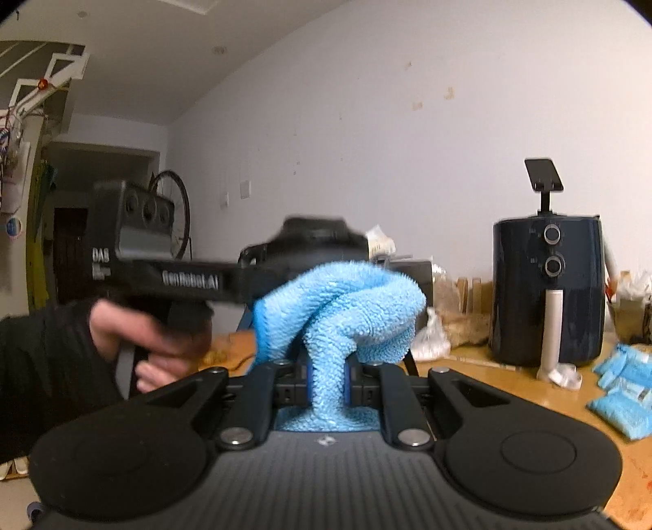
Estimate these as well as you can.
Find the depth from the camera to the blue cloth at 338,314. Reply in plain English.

Measured from the camera, the blue cloth at 338,314 is 10.8 cm away.

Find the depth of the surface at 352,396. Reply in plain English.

In camera coordinates, the surface at 352,396 has a depth of 9.0 cm.

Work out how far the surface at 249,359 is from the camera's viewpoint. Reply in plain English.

The surface at 249,359 has a depth from the camera of 65.7 cm.

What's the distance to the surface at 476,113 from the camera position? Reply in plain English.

The camera is separated from the surface at 476,113 by 86.8 cm.

